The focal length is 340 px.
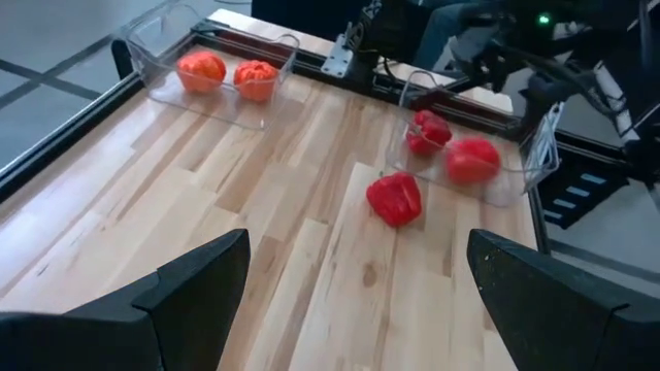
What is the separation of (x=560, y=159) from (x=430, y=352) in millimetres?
547

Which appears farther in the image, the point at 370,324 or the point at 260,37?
the point at 260,37

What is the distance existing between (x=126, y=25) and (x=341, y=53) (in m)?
2.254

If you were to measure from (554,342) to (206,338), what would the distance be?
7.8cm

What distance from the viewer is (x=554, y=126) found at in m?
0.582

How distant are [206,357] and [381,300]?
37.7 centimetres

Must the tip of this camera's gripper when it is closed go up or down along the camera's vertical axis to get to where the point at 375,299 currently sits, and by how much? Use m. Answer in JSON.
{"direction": "down", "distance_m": 0.124}

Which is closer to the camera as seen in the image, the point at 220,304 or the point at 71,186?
the point at 220,304

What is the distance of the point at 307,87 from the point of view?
2.303 ft

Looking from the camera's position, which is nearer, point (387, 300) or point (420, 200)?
point (387, 300)

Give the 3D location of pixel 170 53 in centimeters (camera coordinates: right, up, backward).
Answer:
(-31.8, 26.6, -65.2)

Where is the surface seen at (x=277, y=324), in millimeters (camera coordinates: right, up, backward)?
(-63, -159, -388)

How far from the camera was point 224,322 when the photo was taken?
0.088 metres

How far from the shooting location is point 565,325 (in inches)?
2.70

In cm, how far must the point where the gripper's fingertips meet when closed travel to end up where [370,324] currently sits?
33.4

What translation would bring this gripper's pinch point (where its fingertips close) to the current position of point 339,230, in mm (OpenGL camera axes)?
(1, -42, -376)

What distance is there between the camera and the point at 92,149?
497 millimetres

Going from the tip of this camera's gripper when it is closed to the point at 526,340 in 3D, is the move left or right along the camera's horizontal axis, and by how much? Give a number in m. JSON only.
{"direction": "right", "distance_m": 0.037}

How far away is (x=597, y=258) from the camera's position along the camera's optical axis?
1.566 meters

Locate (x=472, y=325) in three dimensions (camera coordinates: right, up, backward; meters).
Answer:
(0.181, -0.177, -0.427)

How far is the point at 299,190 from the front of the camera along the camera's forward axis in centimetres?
52.0

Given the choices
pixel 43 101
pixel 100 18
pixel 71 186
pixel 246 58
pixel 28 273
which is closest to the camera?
pixel 28 273

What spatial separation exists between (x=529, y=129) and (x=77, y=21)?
110.92 inches

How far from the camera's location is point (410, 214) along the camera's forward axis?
1.607ft

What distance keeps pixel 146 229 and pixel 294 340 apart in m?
0.238

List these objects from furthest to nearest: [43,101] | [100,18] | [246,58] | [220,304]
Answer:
[100,18], [43,101], [246,58], [220,304]

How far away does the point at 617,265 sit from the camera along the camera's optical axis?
1560 mm
